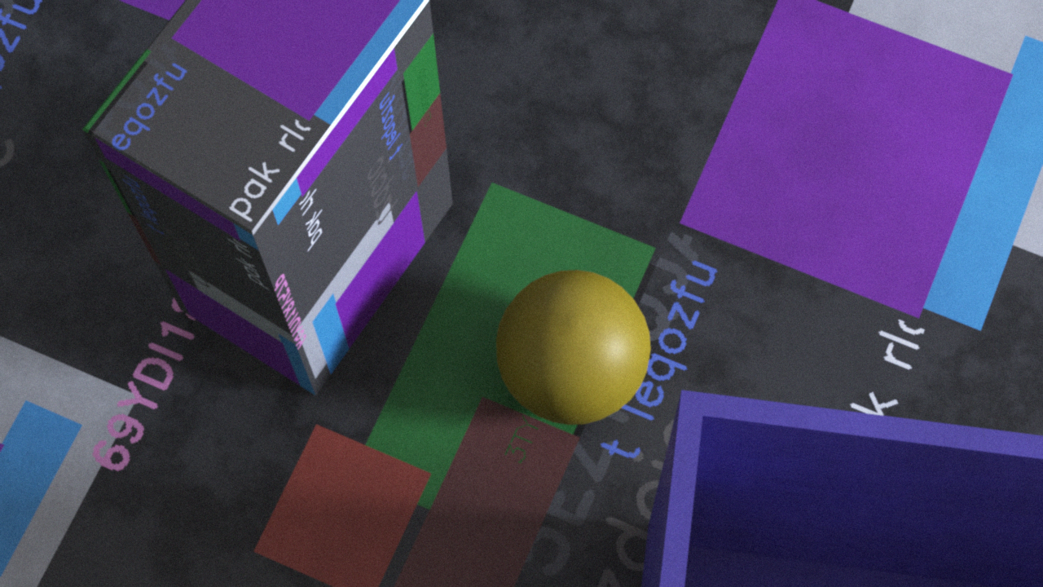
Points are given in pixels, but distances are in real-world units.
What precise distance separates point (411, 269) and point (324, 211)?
0.128 m

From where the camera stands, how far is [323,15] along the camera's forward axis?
572mm

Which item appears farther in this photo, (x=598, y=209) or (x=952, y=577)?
(x=598, y=209)

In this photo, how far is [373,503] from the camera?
68.8 centimetres

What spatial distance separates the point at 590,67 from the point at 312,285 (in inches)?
7.16

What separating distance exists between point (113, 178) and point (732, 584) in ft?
0.869

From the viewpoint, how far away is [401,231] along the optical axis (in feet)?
2.246

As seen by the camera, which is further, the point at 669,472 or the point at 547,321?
the point at 547,321

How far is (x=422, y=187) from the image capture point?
2.226 ft

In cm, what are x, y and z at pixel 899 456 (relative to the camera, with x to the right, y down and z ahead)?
(10.9, 4.7, 53.3)

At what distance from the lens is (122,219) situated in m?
0.728

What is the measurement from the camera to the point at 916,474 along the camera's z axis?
54.9 cm

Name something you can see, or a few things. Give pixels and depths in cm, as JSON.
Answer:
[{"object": "box", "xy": [282, 166], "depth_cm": 55.5}]

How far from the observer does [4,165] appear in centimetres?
73.7

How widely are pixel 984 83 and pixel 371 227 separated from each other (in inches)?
10.44

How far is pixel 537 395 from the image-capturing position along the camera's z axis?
65.9 cm

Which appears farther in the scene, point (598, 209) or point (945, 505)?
point (598, 209)

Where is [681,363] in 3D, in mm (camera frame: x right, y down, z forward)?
(61, 27, 706)
